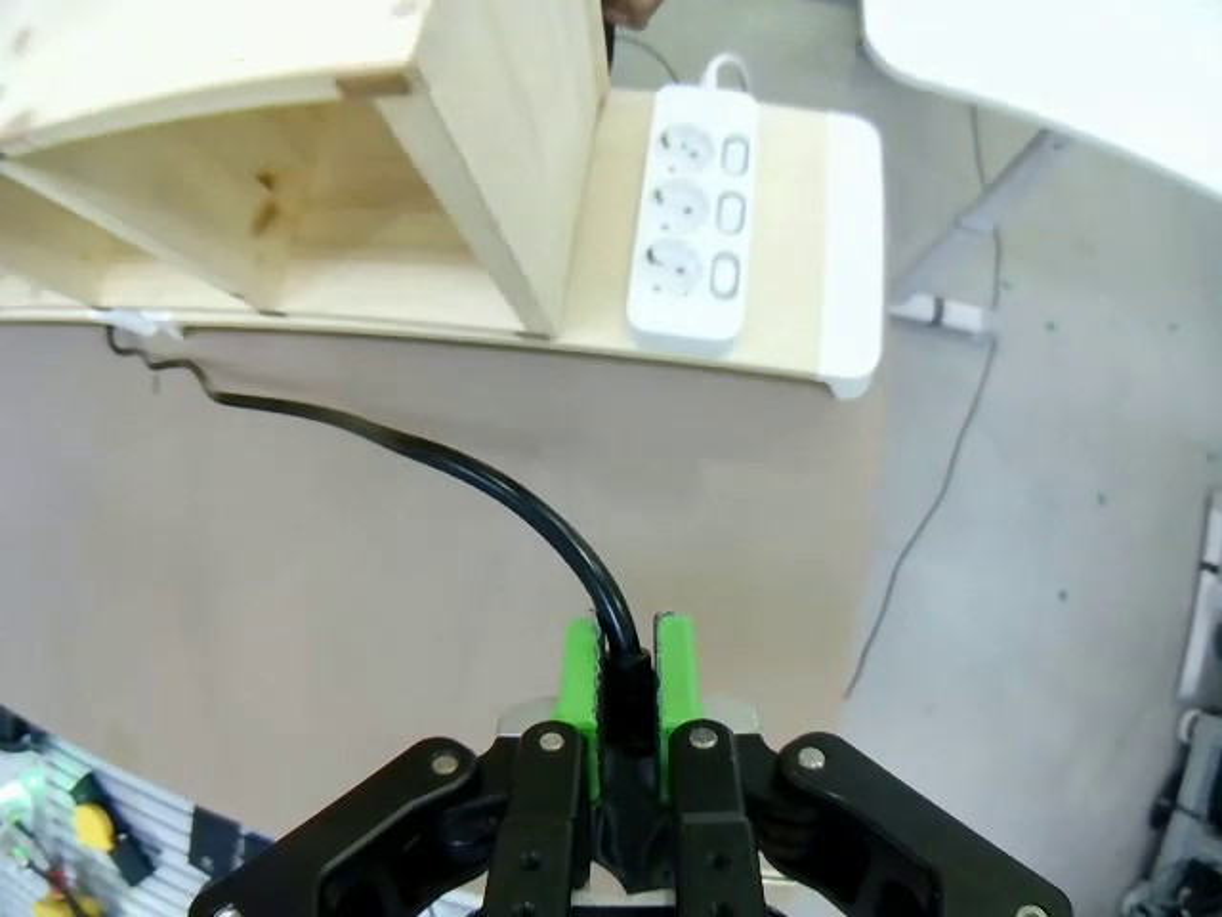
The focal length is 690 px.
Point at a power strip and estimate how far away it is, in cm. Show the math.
Location: (690, 276)
Edge pixels: (638, 215), (750, 225)
Apparent size = √((750 − 638)² + (225 − 215)²) = 112 px
Real size ≈ 6.8 cm
Depth = focal length × real size / apparent size = 690 × 6.8 / 112 = 41.9 cm
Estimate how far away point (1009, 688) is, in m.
1.325
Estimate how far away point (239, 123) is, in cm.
33.5
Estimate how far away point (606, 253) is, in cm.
44.1
